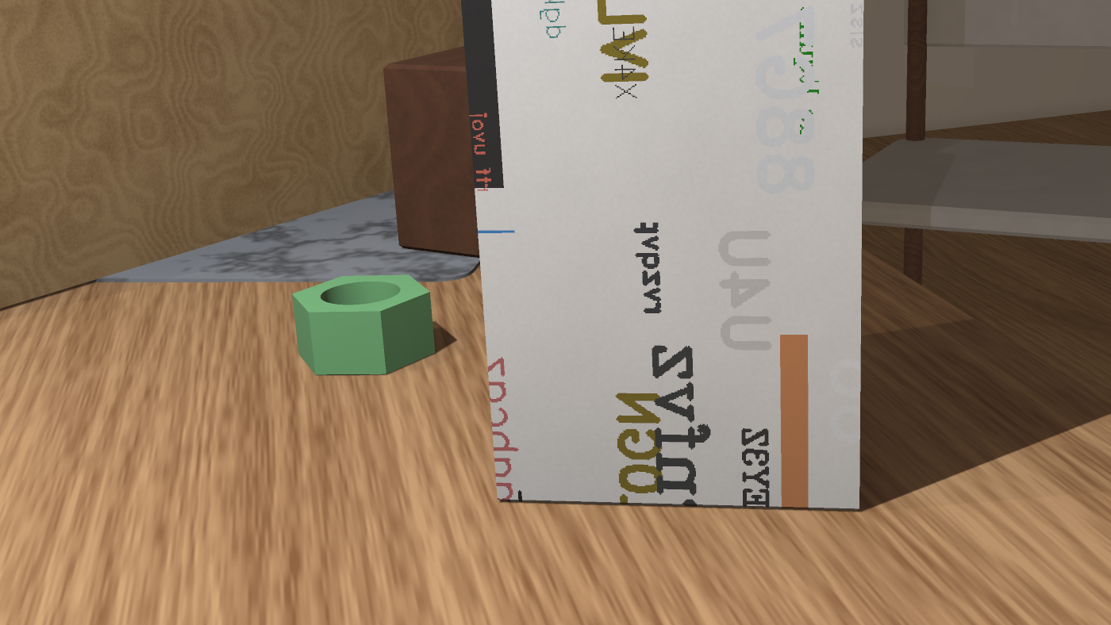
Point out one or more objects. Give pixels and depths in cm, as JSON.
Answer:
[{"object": "nut", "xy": [363, 327], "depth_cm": 36.9}]

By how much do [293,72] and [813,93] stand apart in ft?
0.990

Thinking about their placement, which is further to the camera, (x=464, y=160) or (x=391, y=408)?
(x=464, y=160)

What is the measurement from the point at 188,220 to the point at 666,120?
0.892 ft

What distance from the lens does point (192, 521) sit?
11.63 inches

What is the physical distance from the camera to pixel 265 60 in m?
0.513

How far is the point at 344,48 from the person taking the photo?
21.33 inches

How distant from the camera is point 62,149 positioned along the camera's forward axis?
1.490 ft

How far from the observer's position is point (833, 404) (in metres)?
0.277

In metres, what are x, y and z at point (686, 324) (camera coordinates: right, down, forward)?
(0.025, 0.002, 0.277)

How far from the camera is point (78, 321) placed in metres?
0.431

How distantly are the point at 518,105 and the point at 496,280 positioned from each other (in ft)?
0.112

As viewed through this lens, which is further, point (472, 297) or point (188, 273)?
point (188, 273)

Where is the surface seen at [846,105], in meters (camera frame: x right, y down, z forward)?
(0.051, -0.037, 0.259)

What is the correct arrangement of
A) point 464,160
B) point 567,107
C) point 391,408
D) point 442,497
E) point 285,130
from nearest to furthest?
point 567,107, point 442,497, point 391,408, point 464,160, point 285,130

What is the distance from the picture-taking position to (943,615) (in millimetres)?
244

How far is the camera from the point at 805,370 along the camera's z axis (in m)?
0.276

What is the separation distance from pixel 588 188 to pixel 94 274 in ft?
0.821
